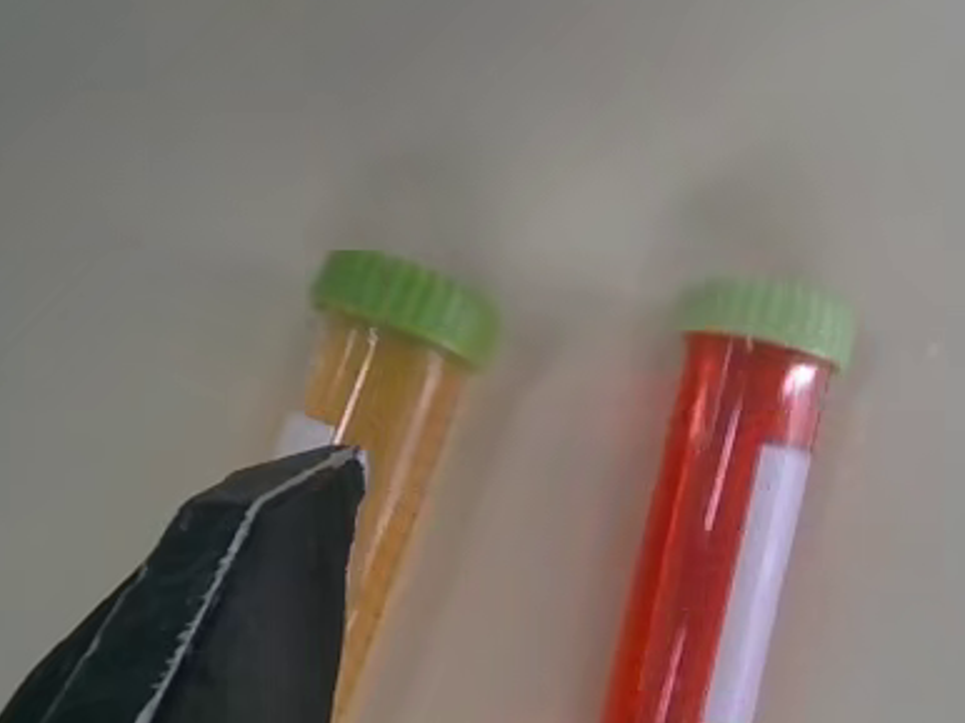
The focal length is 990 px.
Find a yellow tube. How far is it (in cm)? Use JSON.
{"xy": [378, 411], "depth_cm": 17.8}
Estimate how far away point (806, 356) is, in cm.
19.3
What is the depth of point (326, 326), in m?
0.188
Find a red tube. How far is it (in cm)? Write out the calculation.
Location: (726, 569)
Opposite edges: (632, 570), (777, 597)
Apparent size = √((777 - 632)² + (597 - 570)²) = 147 px
Physical size ≈ 2.8 cm
Distance = focal length · physical size / apparent size = 990 · 2.8 / 147 = 18.9 cm
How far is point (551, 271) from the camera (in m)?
0.206
